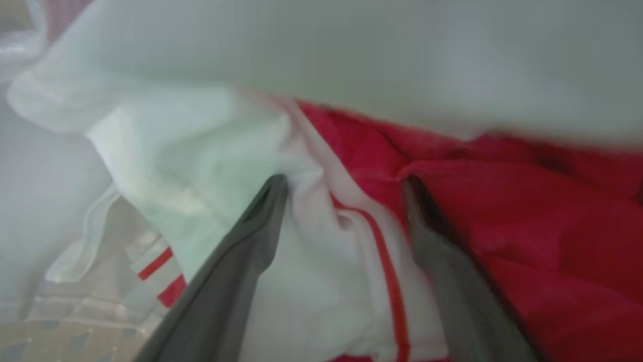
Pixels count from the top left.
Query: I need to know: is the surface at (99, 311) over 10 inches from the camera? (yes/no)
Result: no
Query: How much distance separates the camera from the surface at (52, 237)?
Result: 4.1 inches
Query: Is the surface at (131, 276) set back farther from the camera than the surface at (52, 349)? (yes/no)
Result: yes
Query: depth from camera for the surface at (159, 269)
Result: 5.1 inches
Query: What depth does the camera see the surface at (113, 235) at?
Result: 4.7 inches
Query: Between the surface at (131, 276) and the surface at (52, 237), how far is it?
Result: 1.4 inches
